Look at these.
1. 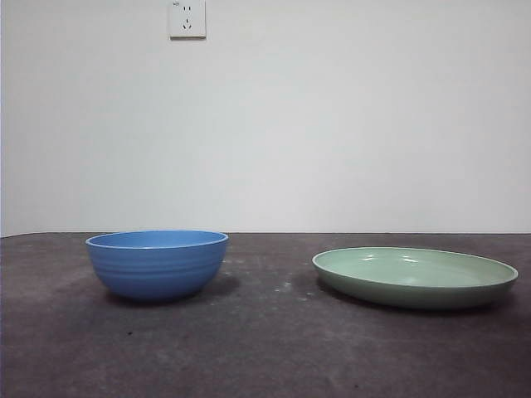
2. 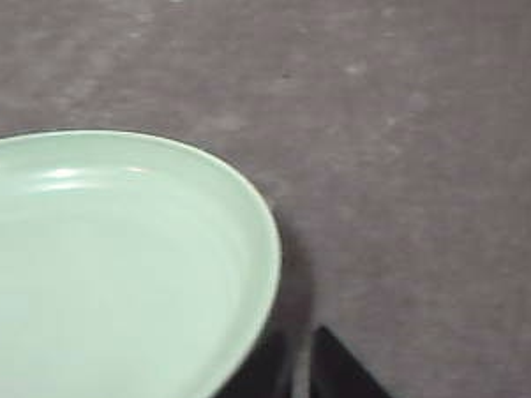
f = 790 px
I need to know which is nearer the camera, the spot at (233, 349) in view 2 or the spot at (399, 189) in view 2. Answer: spot at (233, 349) in view 2
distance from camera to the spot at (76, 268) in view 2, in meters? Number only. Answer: 0.325
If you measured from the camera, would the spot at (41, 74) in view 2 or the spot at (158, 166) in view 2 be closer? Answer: spot at (158, 166) in view 2
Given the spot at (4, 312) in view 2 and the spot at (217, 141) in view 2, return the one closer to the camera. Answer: spot at (4, 312) in view 2
